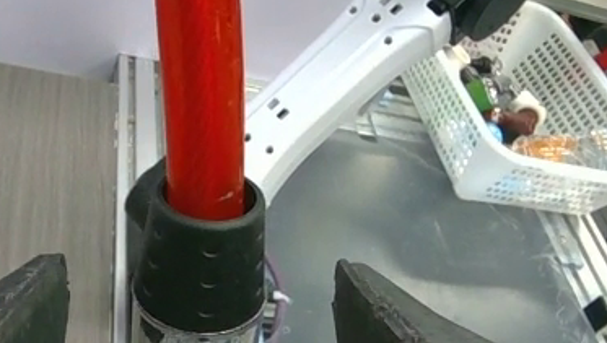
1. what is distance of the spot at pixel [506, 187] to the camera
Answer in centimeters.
Approx. 82.2 centimeters.
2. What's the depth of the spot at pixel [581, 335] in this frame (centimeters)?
Approx. 76.3 centimeters.
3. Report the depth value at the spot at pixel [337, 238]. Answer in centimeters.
Approx. 71.5 centimeters.
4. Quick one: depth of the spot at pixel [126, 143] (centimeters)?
Approx. 69.4 centimeters.
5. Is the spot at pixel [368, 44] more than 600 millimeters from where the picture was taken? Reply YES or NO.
NO.
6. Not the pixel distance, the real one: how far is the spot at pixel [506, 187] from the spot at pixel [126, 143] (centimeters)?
Approx. 42.5 centimeters.
